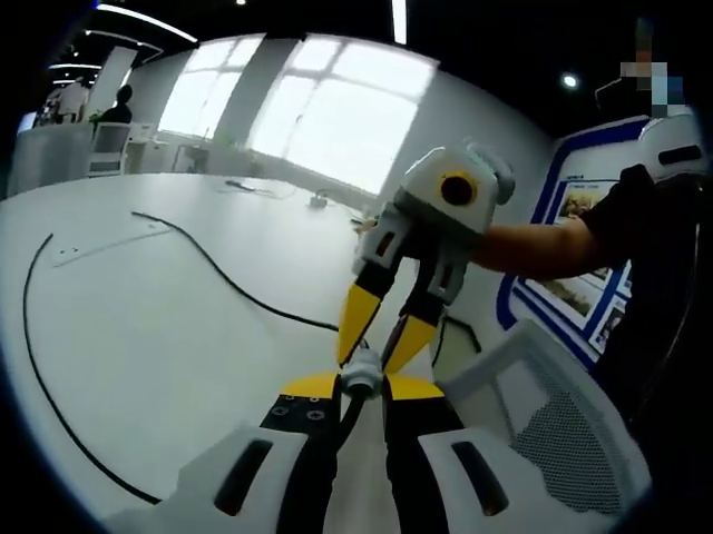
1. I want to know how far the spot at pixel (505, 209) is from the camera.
Approximately 2.08 m
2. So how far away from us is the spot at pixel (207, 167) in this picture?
Approximately 2.21 m
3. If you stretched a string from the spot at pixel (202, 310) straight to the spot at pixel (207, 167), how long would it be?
Approximately 2.85 m
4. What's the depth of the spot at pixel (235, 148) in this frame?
Approximately 2.24 m
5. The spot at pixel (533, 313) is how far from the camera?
Approximately 1.53 m
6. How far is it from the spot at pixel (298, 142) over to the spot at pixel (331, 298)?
Approximately 2.48 m
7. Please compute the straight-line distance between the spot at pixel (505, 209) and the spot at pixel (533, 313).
Approximately 1.13 m
